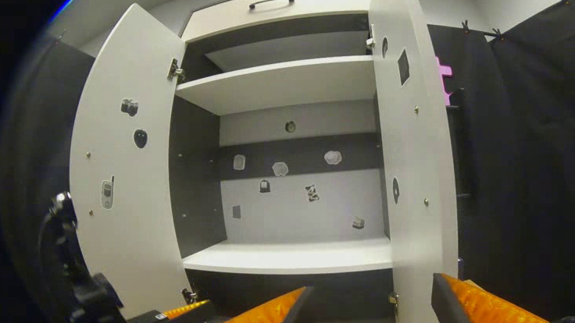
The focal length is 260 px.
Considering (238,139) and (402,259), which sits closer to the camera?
(402,259)

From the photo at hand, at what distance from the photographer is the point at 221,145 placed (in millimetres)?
870

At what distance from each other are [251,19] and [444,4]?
158.5 cm

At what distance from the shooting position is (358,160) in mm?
763

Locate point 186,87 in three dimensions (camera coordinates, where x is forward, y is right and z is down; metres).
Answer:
(0.567, -0.264, -0.204)

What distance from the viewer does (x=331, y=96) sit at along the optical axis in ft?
2.429

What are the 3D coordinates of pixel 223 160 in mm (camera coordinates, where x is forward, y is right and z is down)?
(862, -226, -7)

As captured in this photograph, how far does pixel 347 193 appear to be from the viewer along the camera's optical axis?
2.499 feet

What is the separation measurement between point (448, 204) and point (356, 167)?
591 millimetres

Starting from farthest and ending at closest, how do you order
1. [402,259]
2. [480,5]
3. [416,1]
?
[480,5] > [402,259] > [416,1]

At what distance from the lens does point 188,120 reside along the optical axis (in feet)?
2.186

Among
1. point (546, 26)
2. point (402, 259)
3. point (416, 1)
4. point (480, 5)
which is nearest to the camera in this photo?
point (416, 1)

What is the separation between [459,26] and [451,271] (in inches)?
67.71

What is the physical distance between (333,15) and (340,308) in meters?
0.908

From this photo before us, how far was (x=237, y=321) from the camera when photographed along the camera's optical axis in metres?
0.099

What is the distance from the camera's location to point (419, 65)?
201 millimetres

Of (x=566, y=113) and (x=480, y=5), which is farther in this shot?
(x=480, y=5)

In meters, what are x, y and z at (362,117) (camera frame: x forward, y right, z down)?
(0.771, 0.235, -0.165)

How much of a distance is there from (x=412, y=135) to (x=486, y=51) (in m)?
1.163

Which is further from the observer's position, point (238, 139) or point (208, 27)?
point (238, 139)

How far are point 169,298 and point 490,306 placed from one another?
2.013 ft

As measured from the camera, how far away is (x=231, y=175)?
33.65 inches

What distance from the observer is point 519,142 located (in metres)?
0.743
